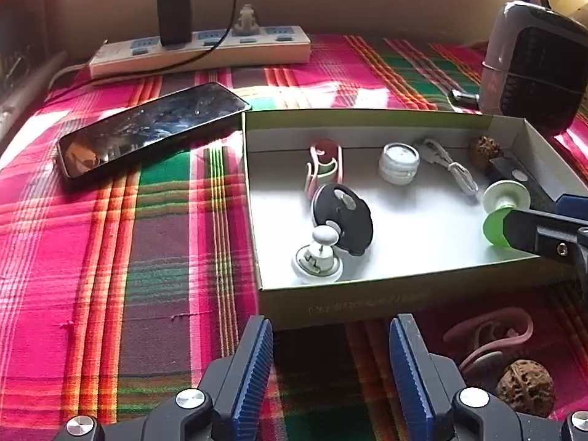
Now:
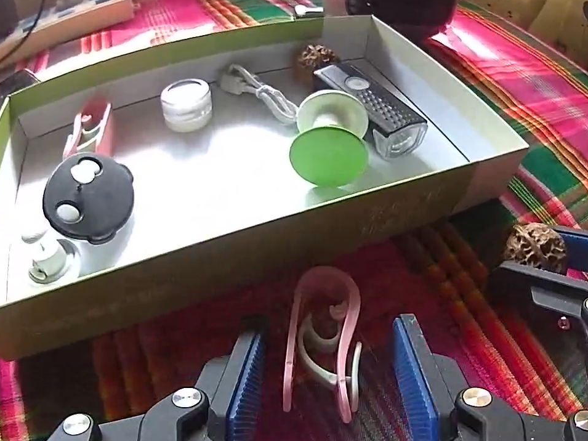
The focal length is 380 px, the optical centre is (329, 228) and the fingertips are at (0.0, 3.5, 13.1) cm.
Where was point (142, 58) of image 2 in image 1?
[362, 115]
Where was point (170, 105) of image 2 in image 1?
[391, 161]
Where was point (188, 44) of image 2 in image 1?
[398, 114]
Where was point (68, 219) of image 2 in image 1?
[335, 232]
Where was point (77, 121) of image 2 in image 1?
[313, 153]
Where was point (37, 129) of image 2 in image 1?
[257, 146]
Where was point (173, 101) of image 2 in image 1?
[393, 159]
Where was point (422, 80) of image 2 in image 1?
[555, 177]
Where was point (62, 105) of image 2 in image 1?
[286, 133]
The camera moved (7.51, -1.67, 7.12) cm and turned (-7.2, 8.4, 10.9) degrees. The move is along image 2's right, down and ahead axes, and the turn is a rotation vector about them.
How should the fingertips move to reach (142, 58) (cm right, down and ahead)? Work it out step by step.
Same point in image 1: (362, 115)
Lens distortion: too large to triangulate
Depth by eye ≈ 18.2 cm
Right of the camera ≈ -10.7 cm
Down from the camera ≈ -9.7 cm
From the fingertips = (right, down, depth) - fingertips = (-10.7, -9.7, 18.2) - (0.0, 3.5, 13.1) = (-10.7, -13.2, 5.1) cm
Between the fingers? no
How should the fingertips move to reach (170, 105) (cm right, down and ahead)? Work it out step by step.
Same point in image 1: (391, 161)
Lens distortion: too large to triangulate
Depth by eye ≈ 17.4 cm
Right of the camera ≈ -8.1 cm
Down from the camera ≈ -6.2 cm
From the fingertips = (right, down, depth) - fingertips = (-8.1, -6.2, 17.4) - (0.0, 3.5, 13.1) = (-8.1, -9.7, 4.3) cm
Between the fingers? no
